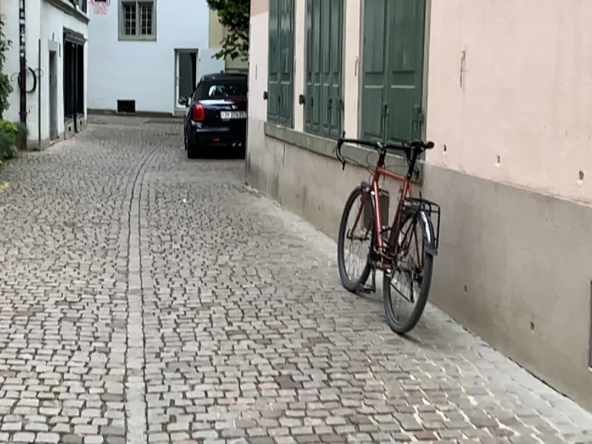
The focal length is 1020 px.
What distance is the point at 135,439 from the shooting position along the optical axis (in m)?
4.14

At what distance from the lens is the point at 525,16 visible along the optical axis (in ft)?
16.6

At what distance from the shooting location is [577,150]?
4.59 meters

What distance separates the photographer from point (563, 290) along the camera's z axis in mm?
4726
